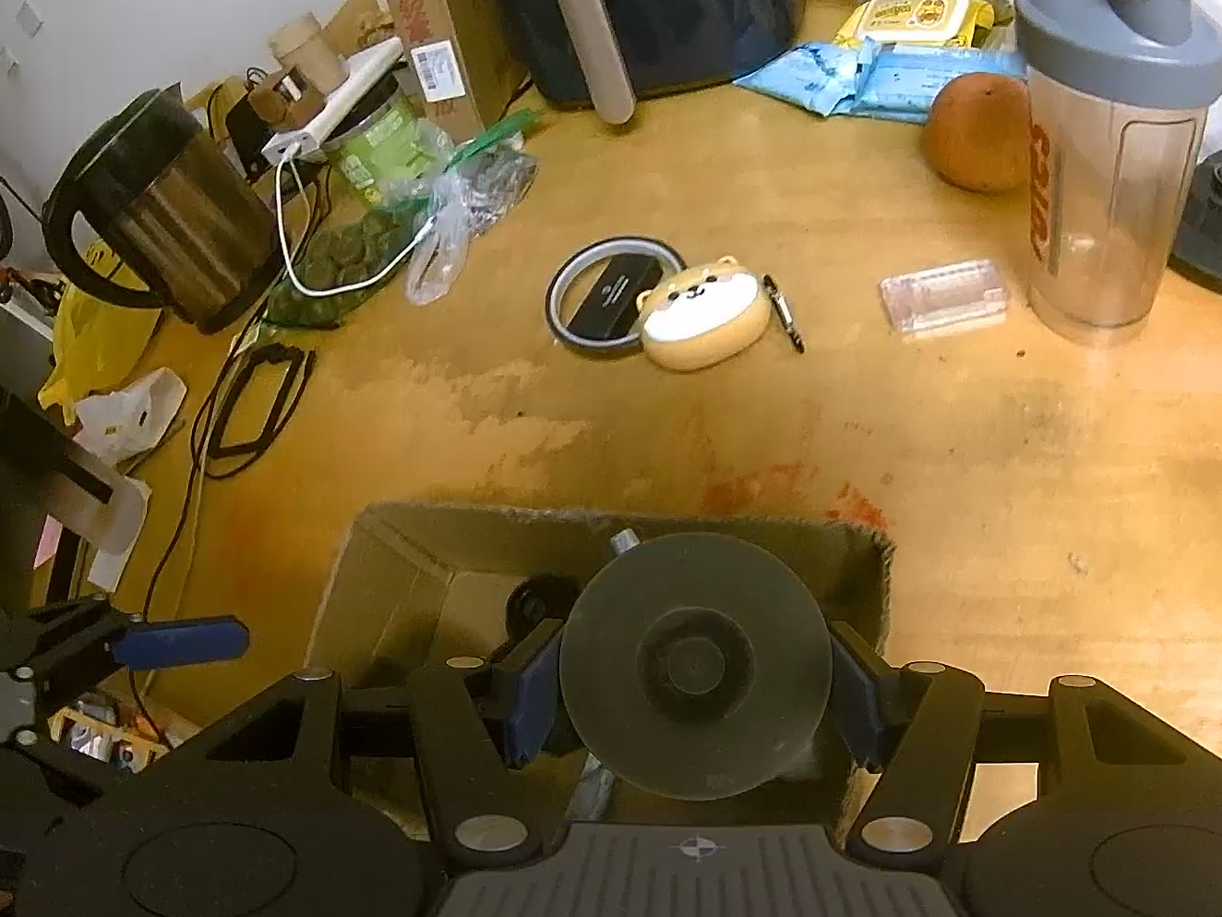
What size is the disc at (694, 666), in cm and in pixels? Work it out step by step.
Real span ≈ 5.0 cm
Endpoints: (560, 666), (831, 666)
Span in pixels = 831 − 560 = 271 px
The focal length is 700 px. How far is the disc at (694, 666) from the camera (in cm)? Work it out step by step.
Distance from the camera = focal length × real span ÷ span in pixels = 700 × 5.0 ÷ 271 = 12.9 cm
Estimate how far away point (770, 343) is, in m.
0.374
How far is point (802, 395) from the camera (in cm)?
35.1
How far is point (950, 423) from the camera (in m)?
0.318
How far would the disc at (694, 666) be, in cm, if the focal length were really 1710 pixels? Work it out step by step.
Distance from the camera = focal length × real span ÷ span in pixels = 1710 × 5.0 ÷ 271 = 31.5 cm
